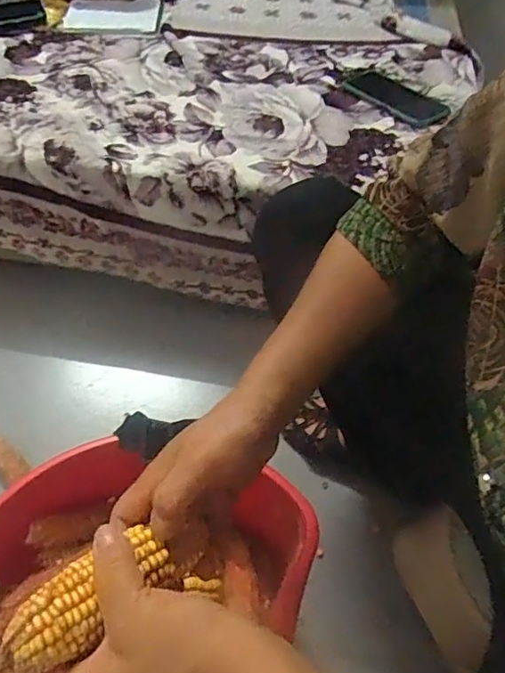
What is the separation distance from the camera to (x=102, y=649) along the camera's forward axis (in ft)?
0.87

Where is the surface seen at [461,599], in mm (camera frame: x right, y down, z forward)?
(198, 249, 513)

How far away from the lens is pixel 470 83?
0.86 metres

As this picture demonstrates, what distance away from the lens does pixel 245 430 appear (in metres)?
0.33

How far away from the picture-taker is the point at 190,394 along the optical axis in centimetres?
77.3

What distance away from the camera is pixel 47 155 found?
701 mm

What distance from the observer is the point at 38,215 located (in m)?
0.75

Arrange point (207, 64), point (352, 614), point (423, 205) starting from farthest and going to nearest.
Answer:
point (207, 64) → point (352, 614) → point (423, 205)

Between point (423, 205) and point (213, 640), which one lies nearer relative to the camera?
point (213, 640)

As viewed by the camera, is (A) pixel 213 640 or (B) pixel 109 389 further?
(B) pixel 109 389

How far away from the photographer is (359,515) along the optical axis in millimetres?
674

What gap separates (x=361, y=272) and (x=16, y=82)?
0.74 m

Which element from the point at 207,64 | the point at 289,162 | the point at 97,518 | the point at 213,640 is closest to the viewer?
the point at 213,640

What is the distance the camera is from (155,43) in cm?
92.2

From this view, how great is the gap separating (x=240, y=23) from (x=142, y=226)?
552mm

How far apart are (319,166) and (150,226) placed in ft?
0.81

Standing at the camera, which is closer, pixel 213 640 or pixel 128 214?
pixel 213 640

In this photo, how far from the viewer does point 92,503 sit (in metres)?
0.52

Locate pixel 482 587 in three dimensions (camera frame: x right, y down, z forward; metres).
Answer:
(0.210, 0.230, 0.495)

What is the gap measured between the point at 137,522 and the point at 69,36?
927 mm

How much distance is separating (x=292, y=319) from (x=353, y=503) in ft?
1.29

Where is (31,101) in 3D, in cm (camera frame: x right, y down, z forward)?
(-34.5, -36.8, 79.7)

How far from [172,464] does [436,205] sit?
0.24 meters
